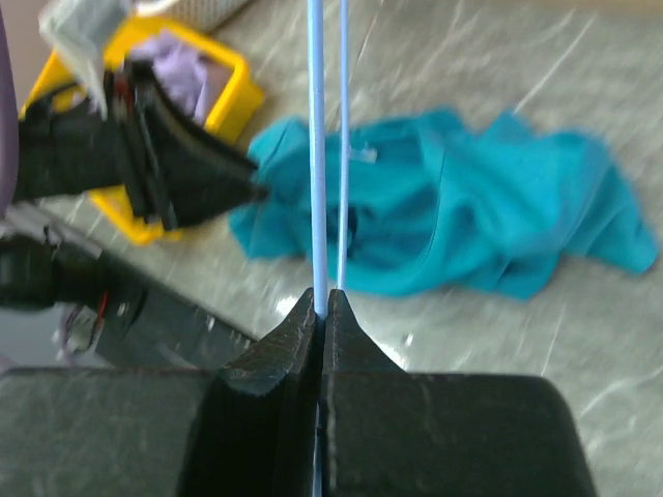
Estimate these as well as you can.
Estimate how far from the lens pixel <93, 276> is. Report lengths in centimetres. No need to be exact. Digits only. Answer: 55
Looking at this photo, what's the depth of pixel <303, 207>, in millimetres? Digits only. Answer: 375
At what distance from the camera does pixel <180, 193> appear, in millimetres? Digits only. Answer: 285
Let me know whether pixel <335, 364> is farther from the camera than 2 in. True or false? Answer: true
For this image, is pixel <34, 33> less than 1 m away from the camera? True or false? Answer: true
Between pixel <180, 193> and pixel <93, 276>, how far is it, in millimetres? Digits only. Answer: 351
